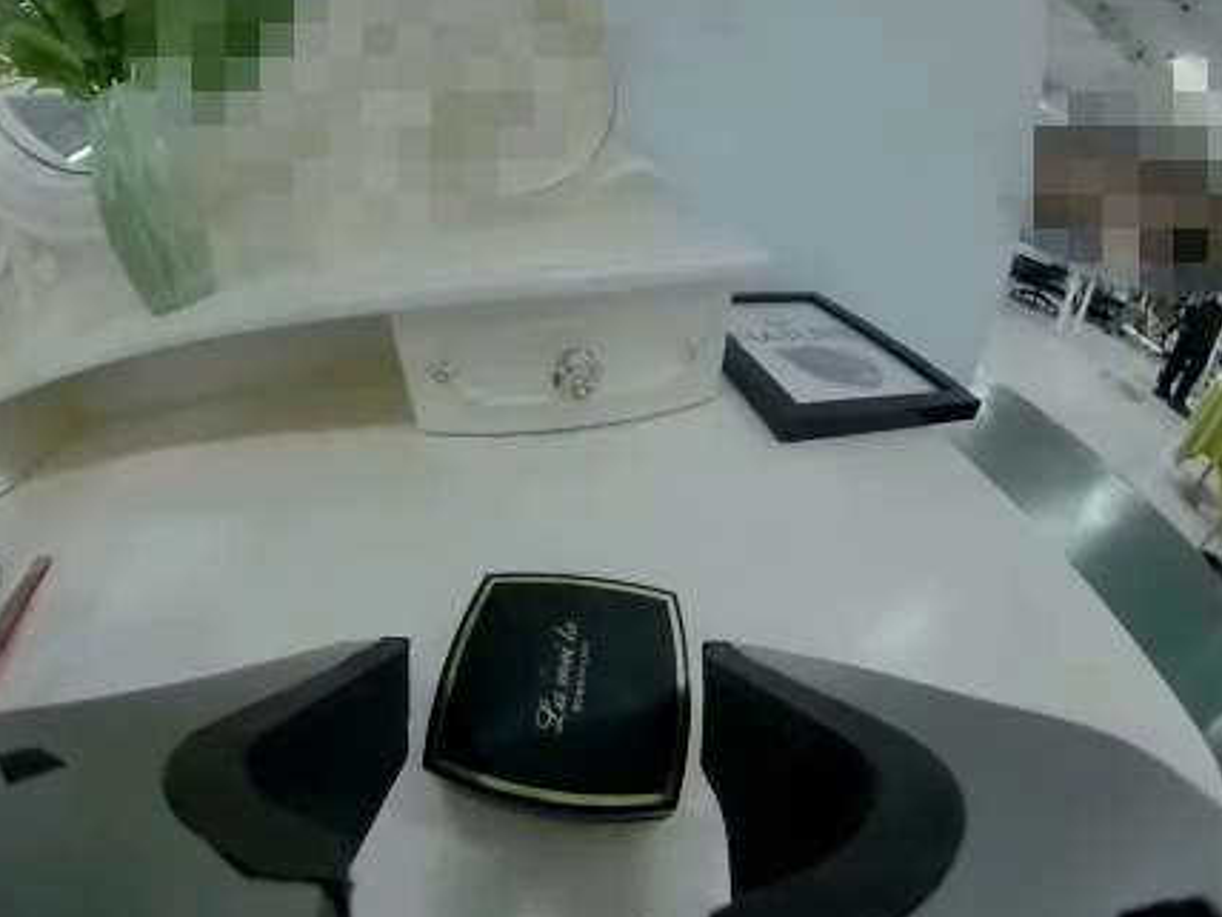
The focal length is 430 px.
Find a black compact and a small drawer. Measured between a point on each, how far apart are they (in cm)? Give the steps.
Black compact: at (563, 695), depth ≈ 9.7 cm
Small drawer: at (535, 375), depth ≈ 20.9 cm
Difference in the image plane ≈ 9.4 cm
Depth difference = 20.9 - 9.7 = 11.2 cm
Total distance = sqrt(difference in the image plane^2 + depth difference^2) = sqrt(9.4^2 + 11.2^2) = 14.6 cm
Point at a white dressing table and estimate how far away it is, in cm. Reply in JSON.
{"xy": [906, 558], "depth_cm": 14.5}
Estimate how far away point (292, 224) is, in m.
0.253
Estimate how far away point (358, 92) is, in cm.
21.3
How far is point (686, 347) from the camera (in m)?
0.215
